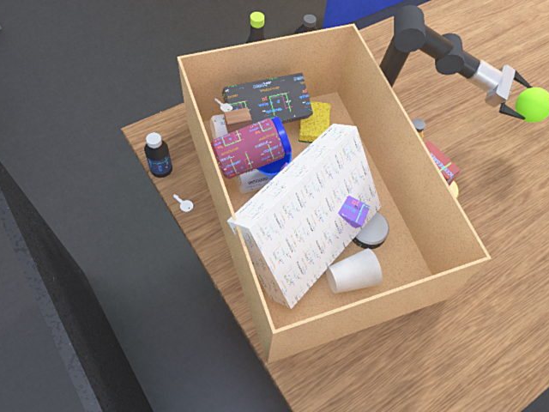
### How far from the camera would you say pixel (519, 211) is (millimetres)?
1152

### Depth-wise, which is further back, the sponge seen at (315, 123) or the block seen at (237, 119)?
sponge

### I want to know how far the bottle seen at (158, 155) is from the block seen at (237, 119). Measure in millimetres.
189

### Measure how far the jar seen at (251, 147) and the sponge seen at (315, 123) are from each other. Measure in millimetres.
307

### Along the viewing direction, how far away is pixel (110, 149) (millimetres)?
1911

